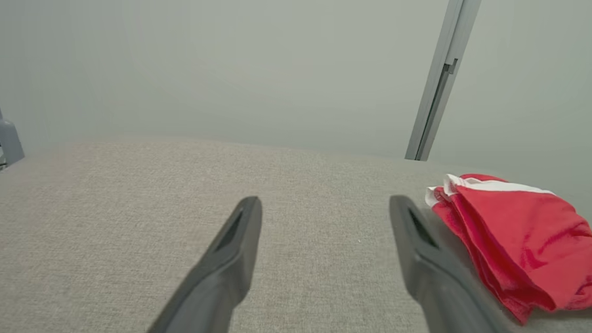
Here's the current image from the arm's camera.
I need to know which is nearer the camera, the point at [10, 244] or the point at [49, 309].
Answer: The point at [49, 309].
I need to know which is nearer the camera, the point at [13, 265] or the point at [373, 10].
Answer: The point at [13, 265].
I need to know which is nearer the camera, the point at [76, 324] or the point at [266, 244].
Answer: The point at [76, 324].
